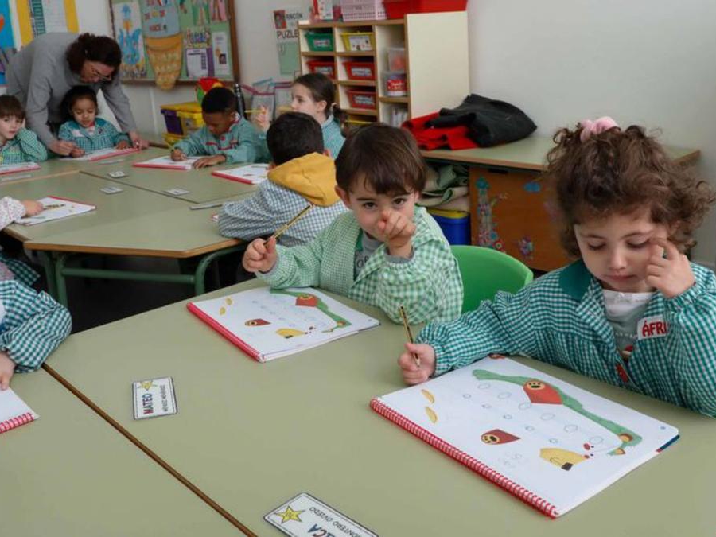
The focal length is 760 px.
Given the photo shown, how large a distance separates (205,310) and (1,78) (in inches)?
223

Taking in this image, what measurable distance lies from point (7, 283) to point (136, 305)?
7.56ft

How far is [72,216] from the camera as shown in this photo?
2796 mm

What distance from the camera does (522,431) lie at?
107cm

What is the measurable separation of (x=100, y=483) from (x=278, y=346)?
18.3 inches

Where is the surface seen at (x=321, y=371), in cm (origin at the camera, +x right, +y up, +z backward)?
(-7, -18, -135)

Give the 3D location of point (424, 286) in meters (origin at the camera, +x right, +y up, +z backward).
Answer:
(0.13, -0.03, -1.52)

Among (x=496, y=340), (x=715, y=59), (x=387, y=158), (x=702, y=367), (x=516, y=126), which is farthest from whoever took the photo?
(x=516, y=126)

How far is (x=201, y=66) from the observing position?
586 cm

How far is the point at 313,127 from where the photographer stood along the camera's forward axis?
8.53ft

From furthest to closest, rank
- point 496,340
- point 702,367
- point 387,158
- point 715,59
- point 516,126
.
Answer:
1. point 516,126
2. point 715,59
3. point 387,158
4. point 496,340
5. point 702,367

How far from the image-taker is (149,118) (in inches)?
261

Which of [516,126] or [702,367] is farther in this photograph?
[516,126]

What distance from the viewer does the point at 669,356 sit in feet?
3.76

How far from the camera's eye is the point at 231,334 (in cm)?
151

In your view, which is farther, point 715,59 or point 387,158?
point 715,59

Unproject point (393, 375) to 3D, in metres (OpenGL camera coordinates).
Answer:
(0.06, -0.18, -1.31)

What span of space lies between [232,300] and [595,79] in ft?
8.61

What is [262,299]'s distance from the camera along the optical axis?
171 centimetres

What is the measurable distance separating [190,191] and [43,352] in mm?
1690

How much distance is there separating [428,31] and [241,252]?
189cm

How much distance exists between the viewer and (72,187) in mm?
3372

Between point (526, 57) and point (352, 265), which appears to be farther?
point (526, 57)
